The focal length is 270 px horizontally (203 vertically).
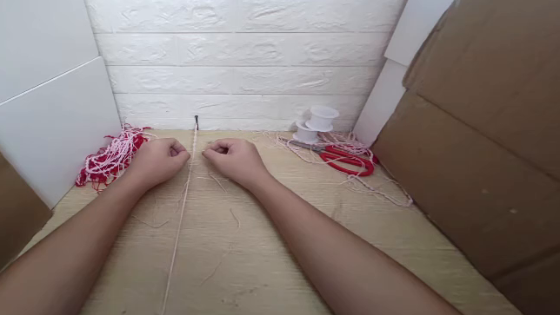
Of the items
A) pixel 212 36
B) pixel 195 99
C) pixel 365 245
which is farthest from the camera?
pixel 195 99

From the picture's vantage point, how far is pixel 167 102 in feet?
1.629

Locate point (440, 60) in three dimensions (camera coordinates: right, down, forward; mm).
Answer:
(199, -164, 376)

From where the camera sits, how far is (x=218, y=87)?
481 millimetres

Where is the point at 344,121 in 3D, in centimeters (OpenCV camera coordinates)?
(12.7, -10.1, 60.4)

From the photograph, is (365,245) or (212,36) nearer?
(365,245)

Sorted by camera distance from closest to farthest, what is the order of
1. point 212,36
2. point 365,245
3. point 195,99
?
point 365,245, point 212,36, point 195,99

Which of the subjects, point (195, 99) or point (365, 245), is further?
point (195, 99)

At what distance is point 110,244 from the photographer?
1.081ft

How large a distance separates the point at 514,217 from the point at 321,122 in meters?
0.279

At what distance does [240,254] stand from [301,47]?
407 mm

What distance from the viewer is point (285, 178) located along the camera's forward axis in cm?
50.1

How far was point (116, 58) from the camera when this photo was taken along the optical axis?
0.388m

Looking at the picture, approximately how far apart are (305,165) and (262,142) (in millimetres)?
101

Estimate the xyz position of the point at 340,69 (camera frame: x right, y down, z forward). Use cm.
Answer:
(11.0, -20.8, 49.8)

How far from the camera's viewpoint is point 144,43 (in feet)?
1.237

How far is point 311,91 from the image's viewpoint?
528 mm

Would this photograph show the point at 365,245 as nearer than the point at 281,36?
Yes

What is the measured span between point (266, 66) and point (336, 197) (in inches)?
11.75

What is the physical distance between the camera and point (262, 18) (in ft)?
1.244

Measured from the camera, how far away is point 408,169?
496mm

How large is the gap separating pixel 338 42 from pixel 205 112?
0.968ft

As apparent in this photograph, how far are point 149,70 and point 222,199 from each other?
31.6 cm
